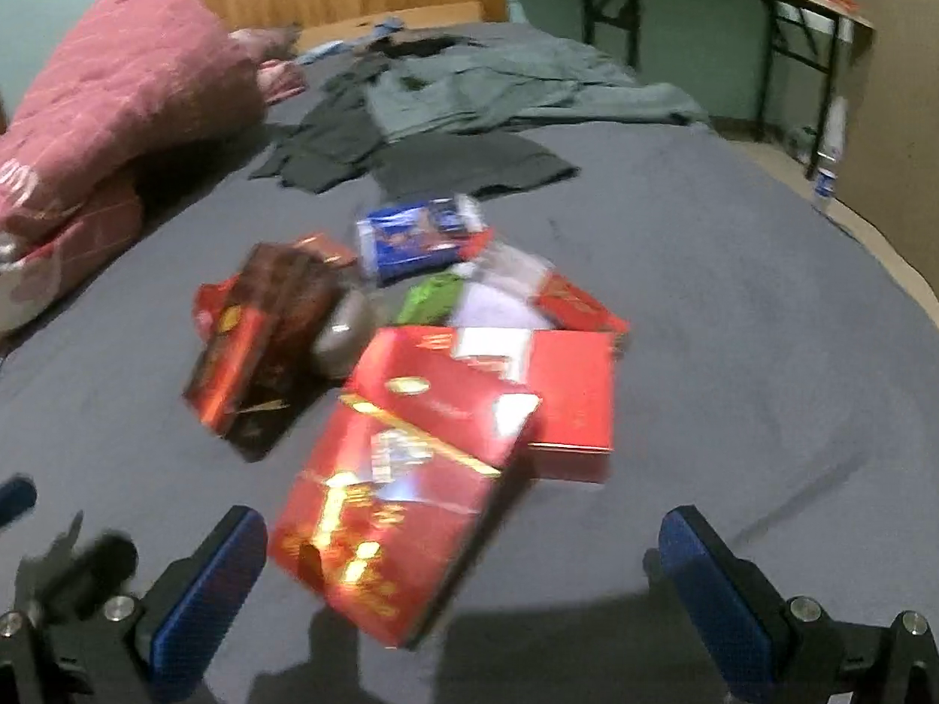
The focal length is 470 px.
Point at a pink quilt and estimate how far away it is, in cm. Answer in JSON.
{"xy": [152, 64], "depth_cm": 30.5}
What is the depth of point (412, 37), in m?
0.886
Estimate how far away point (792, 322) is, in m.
0.197
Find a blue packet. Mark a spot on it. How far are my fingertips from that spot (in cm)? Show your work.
Where the fingertips would meet: at (465, 508), depth ≈ 12.9 cm
Blue packet: at (402, 240), depth ≈ 25.6 cm
Forward = object depth - fingertip depth = 25.6 - 12.9 = 12.7 cm
Right of the fingertips ≈ -3.5 cm
Down from the fingertips ≈ -11.7 cm
Distance = sqrt(forward^2 + right^2 + down^2) = sqrt(12.7^2 + (-3.5)^2 + (-11.7)^2) = 17.6 cm
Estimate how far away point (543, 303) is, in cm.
19.3
